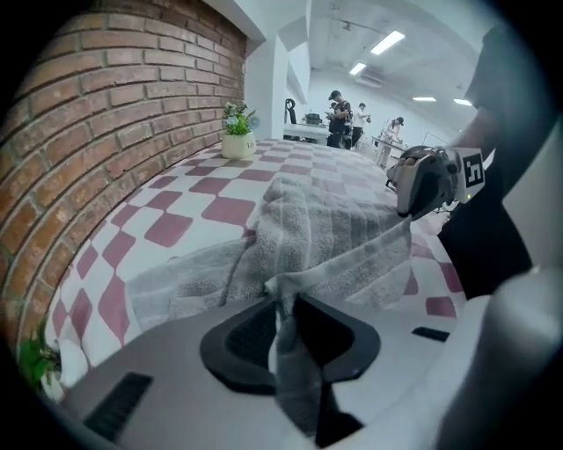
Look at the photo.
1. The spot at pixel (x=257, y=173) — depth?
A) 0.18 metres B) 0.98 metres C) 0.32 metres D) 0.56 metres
C) 0.32 metres
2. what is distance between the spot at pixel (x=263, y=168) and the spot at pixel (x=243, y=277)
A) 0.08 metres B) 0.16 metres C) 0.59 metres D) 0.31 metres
D) 0.31 metres
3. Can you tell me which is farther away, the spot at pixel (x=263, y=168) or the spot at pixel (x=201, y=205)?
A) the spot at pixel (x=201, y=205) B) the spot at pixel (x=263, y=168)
B) the spot at pixel (x=263, y=168)
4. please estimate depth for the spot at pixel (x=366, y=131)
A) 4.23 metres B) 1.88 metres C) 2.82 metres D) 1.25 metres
C) 2.82 metres
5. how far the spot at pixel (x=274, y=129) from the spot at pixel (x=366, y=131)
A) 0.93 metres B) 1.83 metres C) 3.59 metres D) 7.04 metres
C) 3.59 metres
